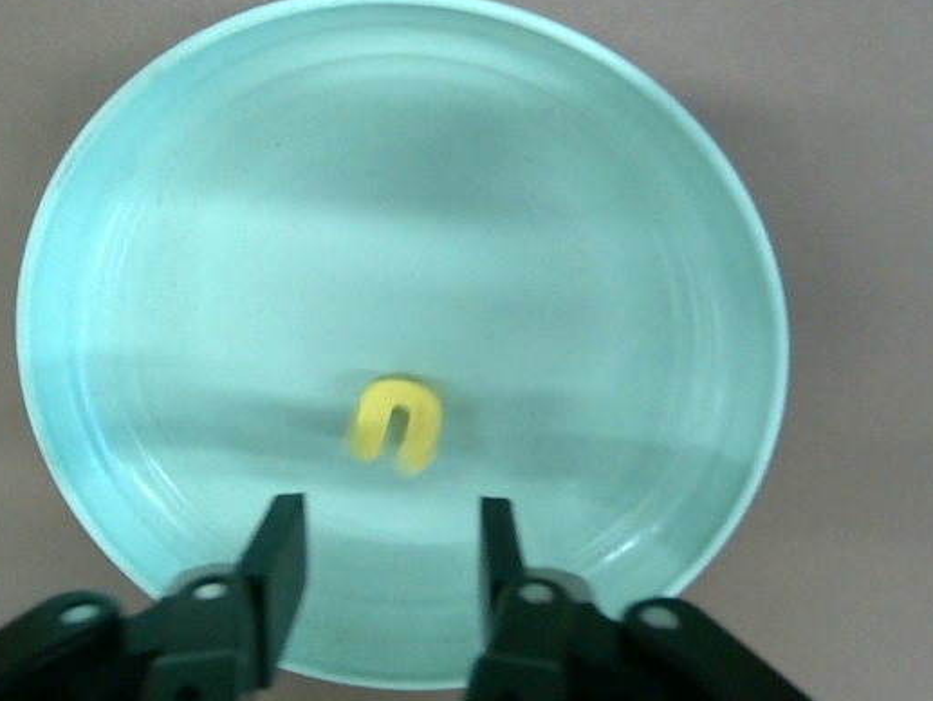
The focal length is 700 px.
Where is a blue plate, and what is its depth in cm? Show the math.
Location: (358, 186)
Endpoints: (55, 476), (738, 182)
Apparent size = sqrt((738 - 55)^2 + (476 - 182)^2) = 744 px
Physical size ≈ 19.3 cm
Depth = focal length * physical size / apparent size = 700 * 19.3 / 744 = 18.2 cm
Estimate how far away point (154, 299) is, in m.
0.195
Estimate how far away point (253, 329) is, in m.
0.200
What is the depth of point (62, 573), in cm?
23.5
